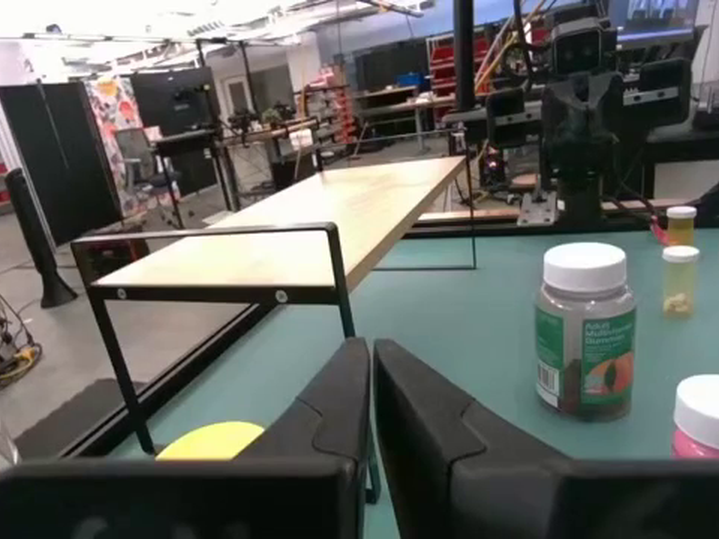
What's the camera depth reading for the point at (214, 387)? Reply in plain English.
The camera is 486 millimetres from the point at (214, 387).
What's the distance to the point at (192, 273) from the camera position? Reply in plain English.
I'd say 337 millimetres.
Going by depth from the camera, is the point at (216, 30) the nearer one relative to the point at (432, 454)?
no
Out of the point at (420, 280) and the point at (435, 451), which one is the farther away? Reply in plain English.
The more distant is the point at (420, 280).
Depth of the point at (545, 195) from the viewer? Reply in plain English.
Approximately 752 millimetres.
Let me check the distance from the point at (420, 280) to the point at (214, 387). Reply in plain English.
~303 millimetres
